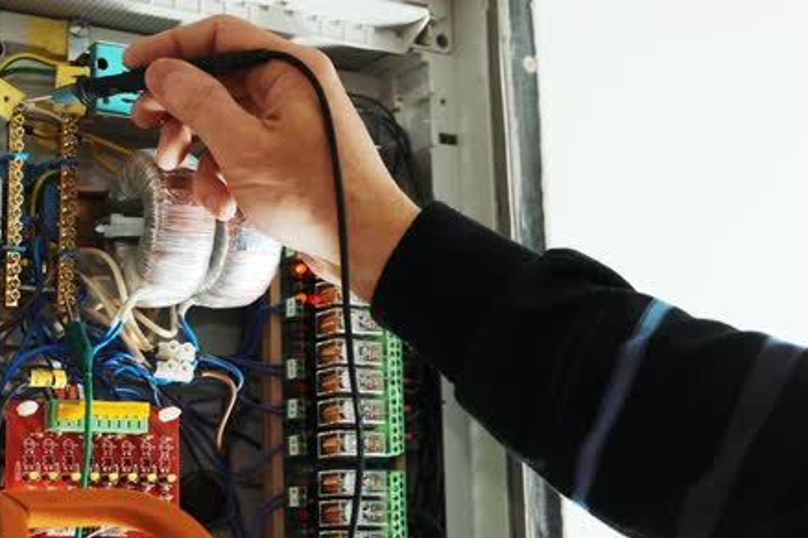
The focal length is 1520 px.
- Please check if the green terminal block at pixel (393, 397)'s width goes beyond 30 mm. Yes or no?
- No.
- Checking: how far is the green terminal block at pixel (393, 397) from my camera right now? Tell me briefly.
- In camera coordinates, the green terminal block at pixel (393, 397) has a depth of 1101 mm.
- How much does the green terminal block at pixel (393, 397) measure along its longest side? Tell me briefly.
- The maximum extent of the green terminal block at pixel (393, 397) is roughly 88 mm.
